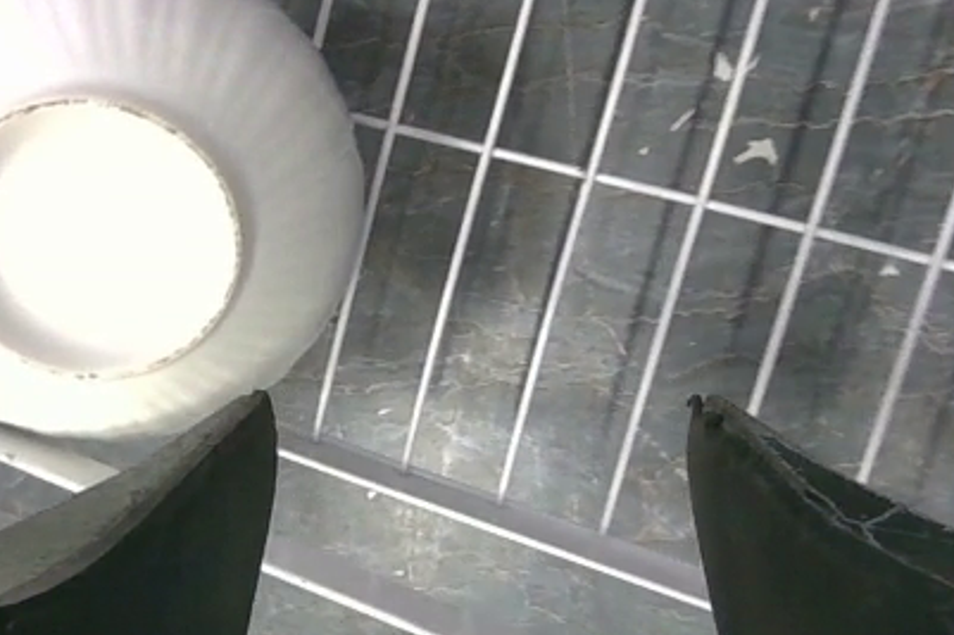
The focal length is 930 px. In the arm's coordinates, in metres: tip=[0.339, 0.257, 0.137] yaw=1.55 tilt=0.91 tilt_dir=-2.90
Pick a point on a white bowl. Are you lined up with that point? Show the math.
White bowl: at (96, 174)
Where the gripper would land if lowered straight down: (614, 373)
Gap right in the picture ≈ -0.074 m
Gap up in the picture ≈ 0.043 m
Picture right, in the arm's axes = (cos(yaw), sin(yaw)) = (cos(1.55), sin(1.55)) = (0.021, 1.000)
Picture up, in the arm's axes = (-sin(yaw), cos(yaw)) = (-1.000, 0.021)
Move = gap right × picture right + gap up × picture up = -0.074 × (0.021, 1.000) + 0.043 × (-1.000, 0.021) = (-0.045, -0.073) m
New position = tip + move = (0.339, 0.257) + (-0.045, -0.073) = (0.294, 0.184) m
Distance to move = √((-0.045)² + (-0.073)²) = 0.086 m
Lined up (within 0.02 m)? 0.086 ≥ 0.02, so no
